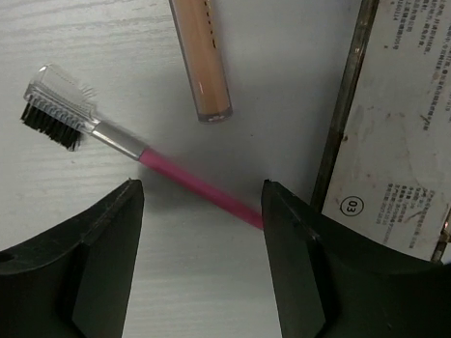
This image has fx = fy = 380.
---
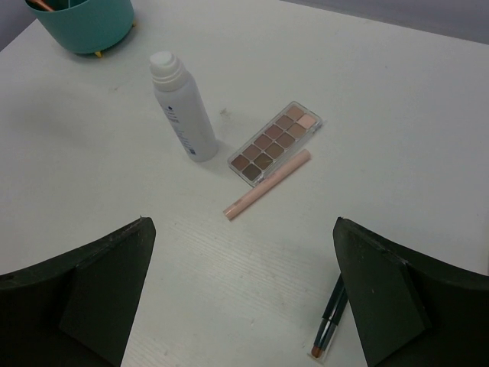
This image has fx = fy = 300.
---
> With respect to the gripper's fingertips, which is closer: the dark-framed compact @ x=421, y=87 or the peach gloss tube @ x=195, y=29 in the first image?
the peach gloss tube
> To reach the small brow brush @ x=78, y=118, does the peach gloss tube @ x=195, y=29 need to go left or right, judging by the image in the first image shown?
left
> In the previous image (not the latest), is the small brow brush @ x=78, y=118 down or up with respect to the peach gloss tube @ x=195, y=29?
down
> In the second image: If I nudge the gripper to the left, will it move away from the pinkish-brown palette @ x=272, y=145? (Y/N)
Y
